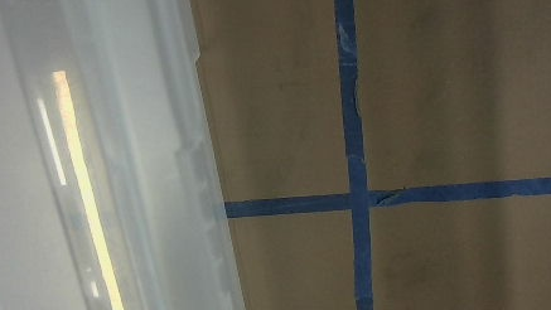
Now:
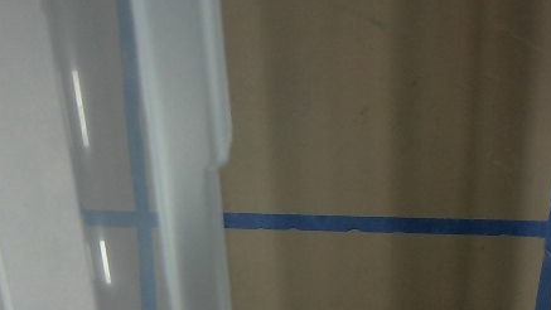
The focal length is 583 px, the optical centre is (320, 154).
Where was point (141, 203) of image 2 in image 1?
[354, 184]
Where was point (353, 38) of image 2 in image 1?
out of view
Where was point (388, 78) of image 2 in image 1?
out of view
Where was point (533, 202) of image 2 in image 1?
out of view
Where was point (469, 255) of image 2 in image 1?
out of view
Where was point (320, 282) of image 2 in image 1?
[541, 249]
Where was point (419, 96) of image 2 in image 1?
out of view
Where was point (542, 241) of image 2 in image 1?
out of view
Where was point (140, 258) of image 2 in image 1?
[353, 243]
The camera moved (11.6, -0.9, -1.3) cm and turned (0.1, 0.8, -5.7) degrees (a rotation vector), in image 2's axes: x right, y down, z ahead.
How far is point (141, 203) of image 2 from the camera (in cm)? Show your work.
In image 1: (354, 184)
Lens distortion: small
Without the rotation = (354, 184) rotated by (-0.1, -0.8, 5.7) degrees = (343, 188)
Disparity in x = 343 − 141 = 202 px
Pixels from centre = 343 − 320 = 23 px
Depth = (focal length × move right − pixels from centre × move ahead) ÷ disparity = (583 × 11.6 − 23 × (-1.3)) ÷ 202 = (6762.8 − (-29.9)) ÷ 202 = 6792.7 ÷ 202 = 33.6 cm
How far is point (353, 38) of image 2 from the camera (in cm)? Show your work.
In image 1: out of view, so can't triangulate
Depth ≈ 30.6 cm
